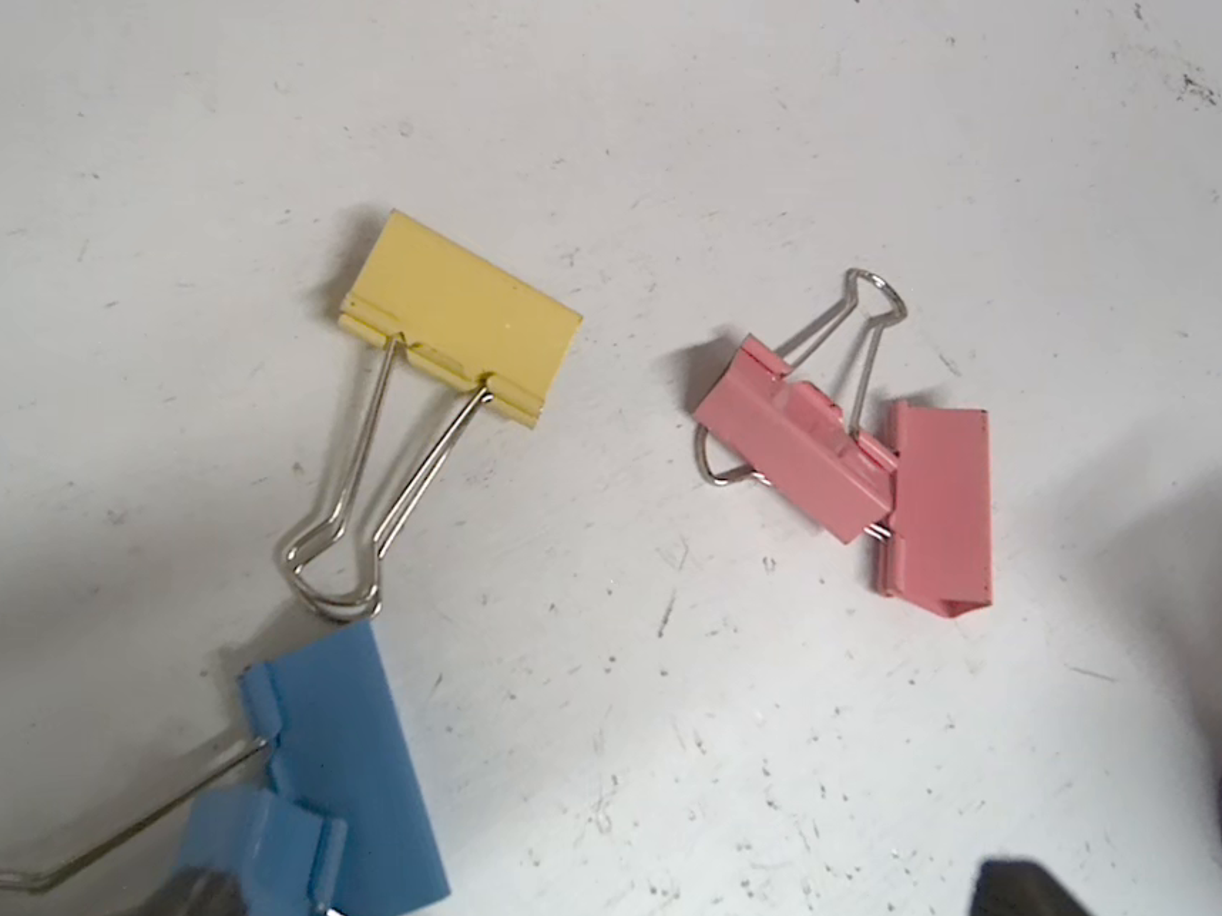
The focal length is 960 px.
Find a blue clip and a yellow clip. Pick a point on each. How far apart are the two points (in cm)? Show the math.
Blue clip: at (338, 771), depth ≈ 18.3 cm
Yellow clip: at (490, 331), depth ≈ 22.4 cm
Gap in the image plane ≈ 8.3 cm
Depth gap = 22.4 − 18.3 = 4.1 cm
Straight-line distance = √(gap in the image plane² + depth gap²) = √(8.3² + 4.1²) = 9.3 cm
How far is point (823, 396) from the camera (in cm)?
25.5
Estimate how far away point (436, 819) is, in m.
0.199
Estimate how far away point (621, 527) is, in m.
0.236
